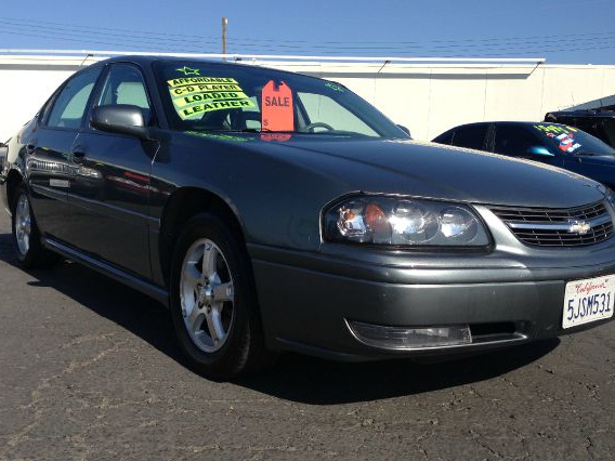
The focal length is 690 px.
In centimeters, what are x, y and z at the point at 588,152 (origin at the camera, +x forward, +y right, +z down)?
(784, 321, -90)

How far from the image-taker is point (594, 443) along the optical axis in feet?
8.20

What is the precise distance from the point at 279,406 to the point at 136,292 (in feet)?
7.61

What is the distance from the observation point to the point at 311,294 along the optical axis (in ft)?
8.30

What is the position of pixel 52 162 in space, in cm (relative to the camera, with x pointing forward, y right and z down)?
(461, -170, -45)

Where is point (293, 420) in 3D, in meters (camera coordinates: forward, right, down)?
(2.67, -0.05, 0.74)

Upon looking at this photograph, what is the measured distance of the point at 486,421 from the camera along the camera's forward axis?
2.67 metres

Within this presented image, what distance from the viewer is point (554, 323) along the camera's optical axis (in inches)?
103

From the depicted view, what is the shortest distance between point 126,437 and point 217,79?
2.11 m

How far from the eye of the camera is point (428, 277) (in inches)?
94.6

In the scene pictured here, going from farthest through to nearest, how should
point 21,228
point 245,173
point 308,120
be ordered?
1. point 21,228
2. point 308,120
3. point 245,173

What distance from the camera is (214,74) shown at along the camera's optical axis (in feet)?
12.9

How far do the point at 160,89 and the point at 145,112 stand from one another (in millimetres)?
148

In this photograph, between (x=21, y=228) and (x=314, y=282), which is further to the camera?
(x=21, y=228)

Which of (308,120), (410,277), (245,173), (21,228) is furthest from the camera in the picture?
(21,228)

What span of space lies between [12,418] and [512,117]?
1962 centimetres

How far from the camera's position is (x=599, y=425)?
2.65 metres

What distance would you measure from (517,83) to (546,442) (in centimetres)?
1926

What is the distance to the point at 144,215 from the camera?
3.45 m

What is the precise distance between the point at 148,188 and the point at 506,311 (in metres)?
1.82

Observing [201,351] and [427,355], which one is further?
[201,351]

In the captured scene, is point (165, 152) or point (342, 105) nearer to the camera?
point (165, 152)

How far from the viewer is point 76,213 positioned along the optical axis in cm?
425
